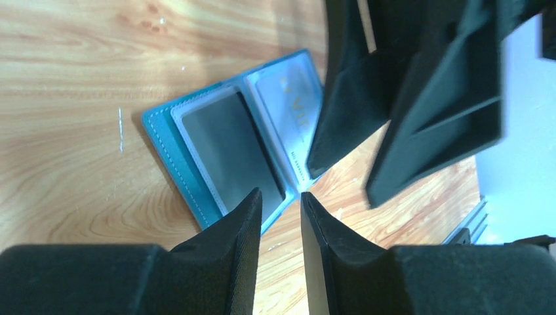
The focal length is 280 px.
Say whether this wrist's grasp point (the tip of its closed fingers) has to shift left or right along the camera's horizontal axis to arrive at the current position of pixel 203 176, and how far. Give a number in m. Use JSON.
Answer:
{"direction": "left", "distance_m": 0.044}

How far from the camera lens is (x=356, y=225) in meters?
0.29

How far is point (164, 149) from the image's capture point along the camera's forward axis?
0.15 m

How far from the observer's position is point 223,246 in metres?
0.08

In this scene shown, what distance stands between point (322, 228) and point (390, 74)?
132mm

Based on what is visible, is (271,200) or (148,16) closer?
(148,16)

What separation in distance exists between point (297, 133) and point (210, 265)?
18.1cm

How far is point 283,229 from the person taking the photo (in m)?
0.22

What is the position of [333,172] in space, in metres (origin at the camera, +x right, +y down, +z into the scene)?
(0.047, 0.011, 0.267)

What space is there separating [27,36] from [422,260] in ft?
0.55

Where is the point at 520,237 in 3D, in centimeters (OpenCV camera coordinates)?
(56.5, 18.4, 66.4)

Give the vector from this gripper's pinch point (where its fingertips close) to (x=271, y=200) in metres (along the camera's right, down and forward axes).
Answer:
(-0.007, 0.009, 0.049)

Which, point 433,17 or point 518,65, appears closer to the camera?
point 433,17

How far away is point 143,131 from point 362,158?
222mm

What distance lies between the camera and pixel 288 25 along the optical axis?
0.782 feet

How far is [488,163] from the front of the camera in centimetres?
68.4

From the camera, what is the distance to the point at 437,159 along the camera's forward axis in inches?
5.63

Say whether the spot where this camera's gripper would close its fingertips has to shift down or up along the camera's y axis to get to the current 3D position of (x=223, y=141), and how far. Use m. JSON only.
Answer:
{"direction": "up", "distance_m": 0.030}

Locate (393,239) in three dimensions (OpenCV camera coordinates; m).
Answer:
(0.133, 0.096, 0.342)

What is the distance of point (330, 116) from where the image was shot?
17.1cm

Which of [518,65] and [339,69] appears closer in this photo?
[339,69]

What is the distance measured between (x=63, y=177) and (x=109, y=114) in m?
0.04

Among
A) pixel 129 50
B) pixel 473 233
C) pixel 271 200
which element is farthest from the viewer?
pixel 473 233

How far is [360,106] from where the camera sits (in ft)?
0.60

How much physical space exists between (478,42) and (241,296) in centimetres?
14.6

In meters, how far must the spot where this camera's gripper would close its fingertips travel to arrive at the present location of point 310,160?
0.03

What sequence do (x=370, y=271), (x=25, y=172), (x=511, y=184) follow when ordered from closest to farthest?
1. (x=370, y=271)
2. (x=25, y=172)
3. (x=511, y=184)
